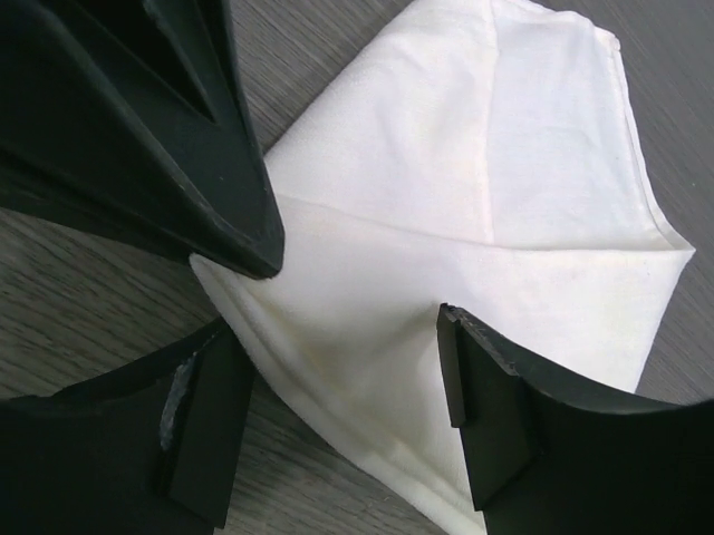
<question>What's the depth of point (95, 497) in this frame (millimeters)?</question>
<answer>about 62mm</answer>
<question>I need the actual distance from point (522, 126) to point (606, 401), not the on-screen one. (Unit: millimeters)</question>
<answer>about 202mm</answer>
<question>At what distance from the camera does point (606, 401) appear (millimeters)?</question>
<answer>about 70mm</answer>
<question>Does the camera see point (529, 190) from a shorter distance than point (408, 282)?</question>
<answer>no</answer>
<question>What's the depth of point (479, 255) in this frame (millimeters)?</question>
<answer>about 199mm</answer>
